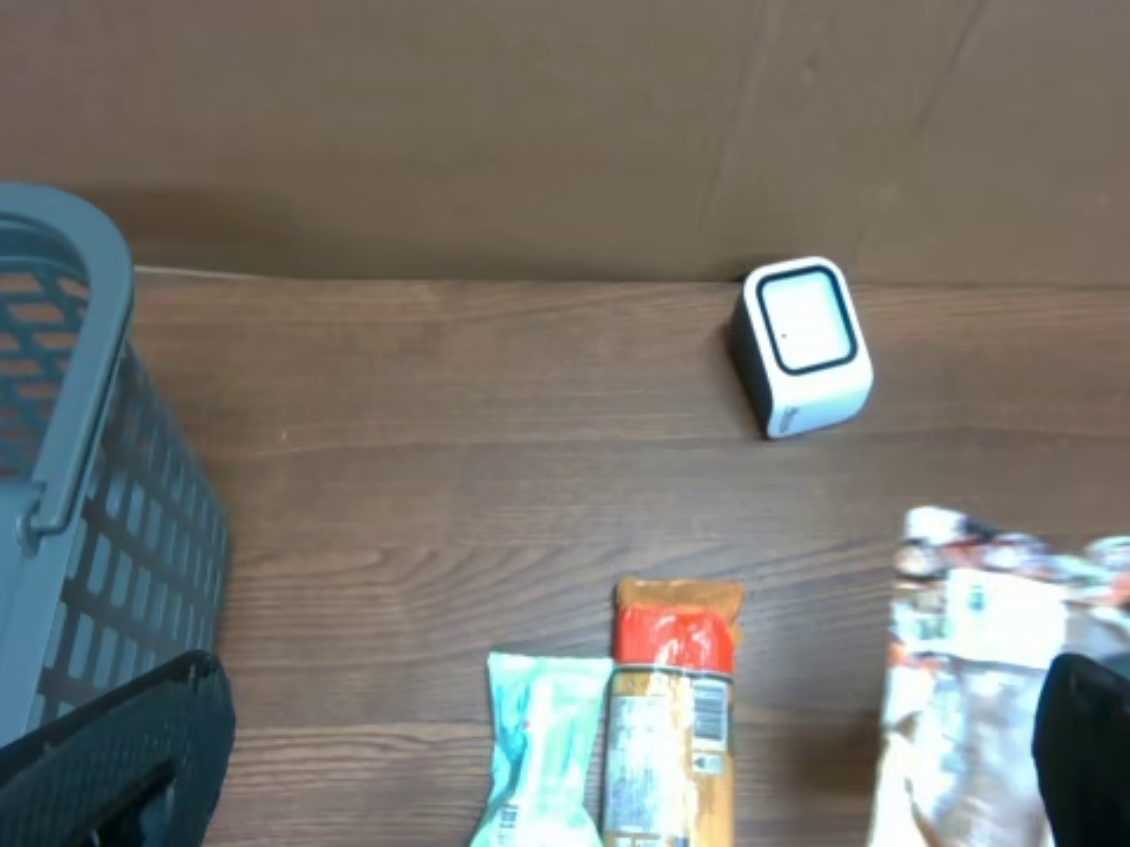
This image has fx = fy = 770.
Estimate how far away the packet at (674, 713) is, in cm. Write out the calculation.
Physical size: about 8.1 cm
Edges: (610, 711), (730, 716)
Apparent size = sqrt((730 - 610)^2 + (716 - 711)^2) = 120 px
Distance = focal length * physical size / apparent size = 770 * 8.1 / 120 = 52.0 cm
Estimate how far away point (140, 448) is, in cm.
38.6
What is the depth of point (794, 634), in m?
0.569
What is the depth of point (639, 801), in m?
0.479
